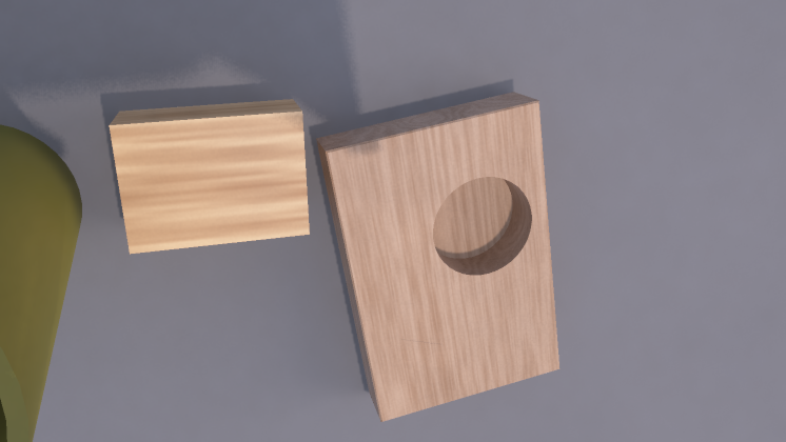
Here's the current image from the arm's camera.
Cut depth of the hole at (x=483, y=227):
1.3 cm
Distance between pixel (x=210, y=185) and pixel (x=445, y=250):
8.3 cm
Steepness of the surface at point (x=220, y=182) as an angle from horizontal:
0 deg
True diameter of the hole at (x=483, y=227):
3.3 cm
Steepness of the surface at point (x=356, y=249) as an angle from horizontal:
0 deg
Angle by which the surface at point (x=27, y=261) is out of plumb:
6 deg
